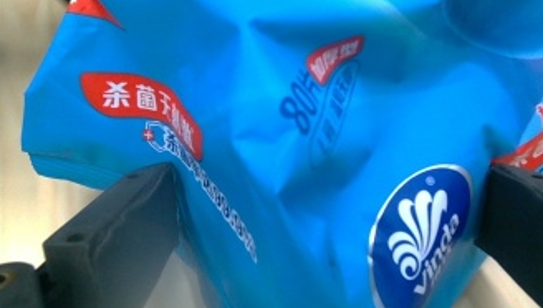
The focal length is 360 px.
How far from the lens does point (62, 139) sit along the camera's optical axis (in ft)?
0.312

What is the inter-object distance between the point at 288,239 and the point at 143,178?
3.6 centimetres

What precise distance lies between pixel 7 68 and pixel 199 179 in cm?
15.3

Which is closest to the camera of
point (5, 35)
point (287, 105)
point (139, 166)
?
point (287, 105)

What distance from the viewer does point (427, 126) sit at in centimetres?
7.6

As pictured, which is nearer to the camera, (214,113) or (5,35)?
(214,113)

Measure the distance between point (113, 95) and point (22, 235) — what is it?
0.237 ft

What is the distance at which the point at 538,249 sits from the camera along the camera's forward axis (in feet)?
0.223

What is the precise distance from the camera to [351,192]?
0.070 meters

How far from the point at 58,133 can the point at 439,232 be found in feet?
0.308

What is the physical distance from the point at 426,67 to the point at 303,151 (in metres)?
0.036

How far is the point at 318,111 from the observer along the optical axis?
0.237 ft

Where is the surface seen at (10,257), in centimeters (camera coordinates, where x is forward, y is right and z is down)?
(12.2, -8.5, 3.4)

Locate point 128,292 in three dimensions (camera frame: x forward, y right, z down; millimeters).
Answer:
(70, -27, 26)

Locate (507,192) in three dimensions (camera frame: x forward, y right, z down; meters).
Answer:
(0.075, 0.052, 0.009)

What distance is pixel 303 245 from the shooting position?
0.065 metres

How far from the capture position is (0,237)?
0.127 meters

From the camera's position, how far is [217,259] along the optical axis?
0.081m

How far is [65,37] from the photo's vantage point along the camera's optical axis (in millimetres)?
88

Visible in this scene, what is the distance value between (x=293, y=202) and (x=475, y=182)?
43 millimetres

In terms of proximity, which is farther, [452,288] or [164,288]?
[164,288]

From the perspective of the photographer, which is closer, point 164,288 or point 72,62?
point 72,62

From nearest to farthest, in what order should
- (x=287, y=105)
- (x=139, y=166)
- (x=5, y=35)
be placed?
(x=287, y=105), (x=139, y=166), (x=5, y=35)
